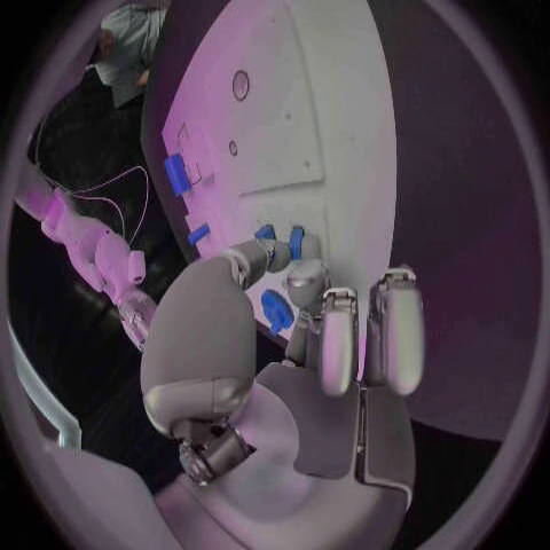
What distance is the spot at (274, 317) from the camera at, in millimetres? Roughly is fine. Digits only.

254

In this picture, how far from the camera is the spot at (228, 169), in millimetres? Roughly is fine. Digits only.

157

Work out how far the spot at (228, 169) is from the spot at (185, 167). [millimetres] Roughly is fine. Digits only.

129

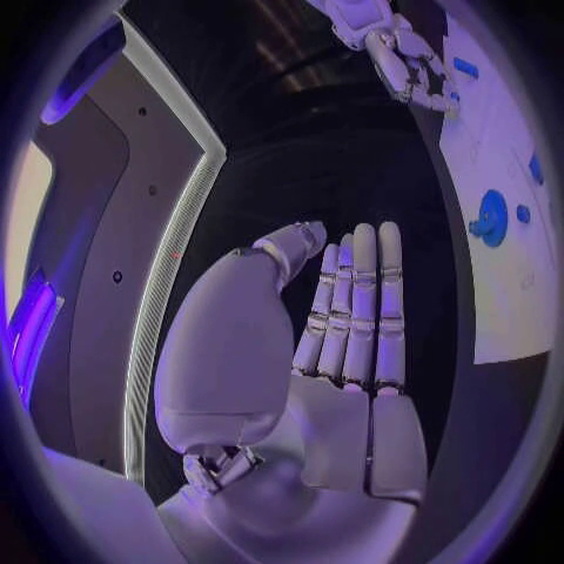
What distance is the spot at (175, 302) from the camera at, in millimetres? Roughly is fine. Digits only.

1166

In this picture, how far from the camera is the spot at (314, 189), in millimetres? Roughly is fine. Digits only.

837

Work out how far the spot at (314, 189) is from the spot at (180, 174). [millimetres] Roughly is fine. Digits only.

1339

